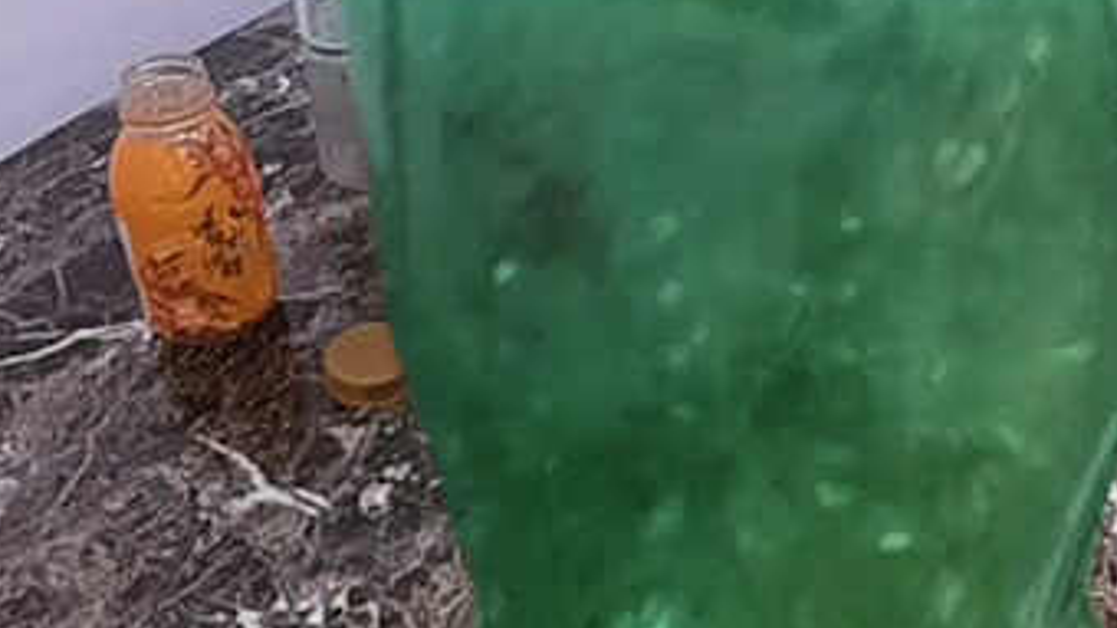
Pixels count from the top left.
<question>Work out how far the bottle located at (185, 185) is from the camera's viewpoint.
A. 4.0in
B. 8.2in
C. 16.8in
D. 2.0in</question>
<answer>C.</answer>
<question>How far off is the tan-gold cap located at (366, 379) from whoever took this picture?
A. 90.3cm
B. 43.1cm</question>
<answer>B.</answer>
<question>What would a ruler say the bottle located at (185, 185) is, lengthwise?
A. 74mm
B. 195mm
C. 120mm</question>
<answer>C.</answer>
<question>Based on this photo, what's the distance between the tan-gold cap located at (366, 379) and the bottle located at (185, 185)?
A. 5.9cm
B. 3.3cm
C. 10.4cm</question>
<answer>C.</answer>
